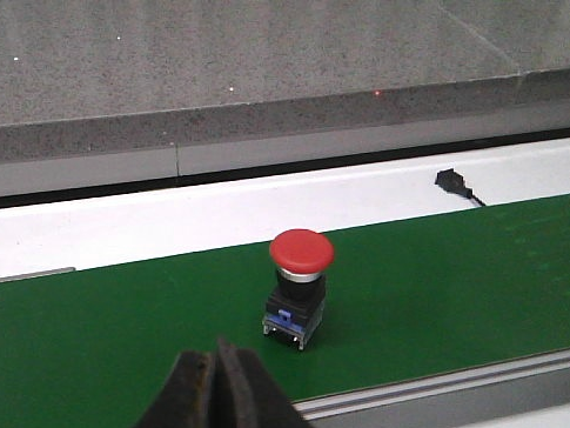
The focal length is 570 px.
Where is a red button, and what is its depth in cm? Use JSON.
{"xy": [303, 252], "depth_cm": 34.8}
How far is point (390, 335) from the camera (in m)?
0.39
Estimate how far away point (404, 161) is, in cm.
66.2
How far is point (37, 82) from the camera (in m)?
0.62
